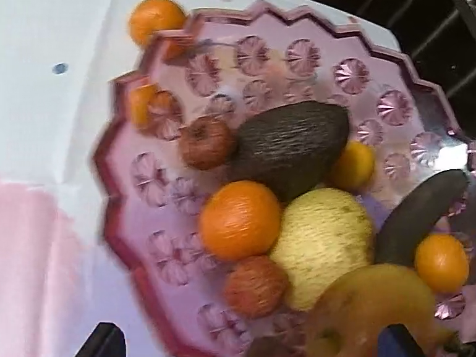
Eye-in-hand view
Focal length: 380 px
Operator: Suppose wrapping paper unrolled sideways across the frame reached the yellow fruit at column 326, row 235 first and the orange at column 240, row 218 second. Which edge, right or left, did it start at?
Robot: right
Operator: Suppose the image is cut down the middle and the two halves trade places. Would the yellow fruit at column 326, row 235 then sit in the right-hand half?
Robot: no
